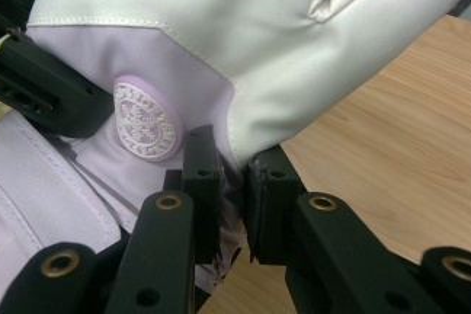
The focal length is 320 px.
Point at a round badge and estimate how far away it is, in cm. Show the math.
Position in the image: (146, 118)
Opposite edges: (113, 87), (171, 154)
Size in the image = √((171 − 113)² + (154 − 87)²) = 89 px
Physical size ≈ 2.7 cm
Distance = focal length × physical size / size in the image = 320 × 2.7 / 89 = 9.7 cm
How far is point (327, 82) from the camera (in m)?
0.078
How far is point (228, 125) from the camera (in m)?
0.090
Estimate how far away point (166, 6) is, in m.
0.076
